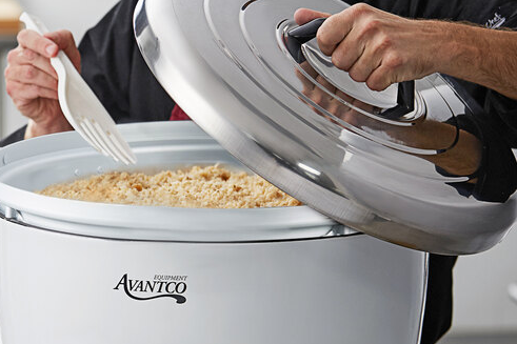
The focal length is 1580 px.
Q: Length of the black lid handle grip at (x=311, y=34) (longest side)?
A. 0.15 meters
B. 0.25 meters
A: A
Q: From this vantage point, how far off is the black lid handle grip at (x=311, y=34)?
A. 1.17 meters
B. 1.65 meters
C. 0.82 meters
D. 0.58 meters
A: B
